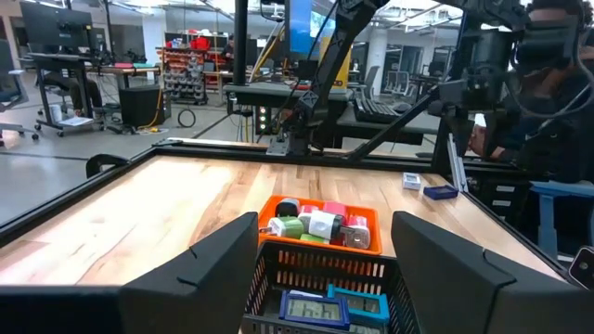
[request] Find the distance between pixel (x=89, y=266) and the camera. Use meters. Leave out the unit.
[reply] 0.354
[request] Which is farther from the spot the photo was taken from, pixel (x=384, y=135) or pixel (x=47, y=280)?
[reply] pixel (x=384, y=135)
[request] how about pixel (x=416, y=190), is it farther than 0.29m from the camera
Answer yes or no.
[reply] yes
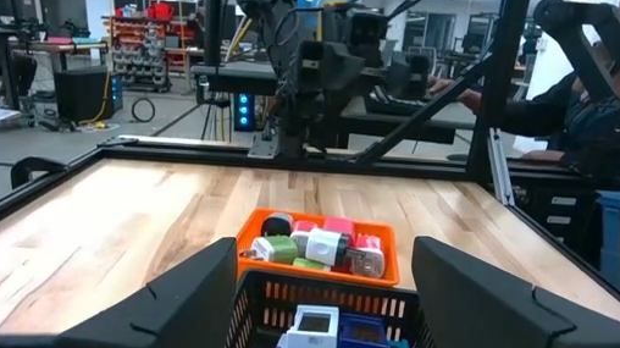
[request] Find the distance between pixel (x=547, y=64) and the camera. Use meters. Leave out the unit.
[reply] 2.875
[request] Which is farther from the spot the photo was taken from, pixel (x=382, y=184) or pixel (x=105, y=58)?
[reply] pixel (x=105, y=58)
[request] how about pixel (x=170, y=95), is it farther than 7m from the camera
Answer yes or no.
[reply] no
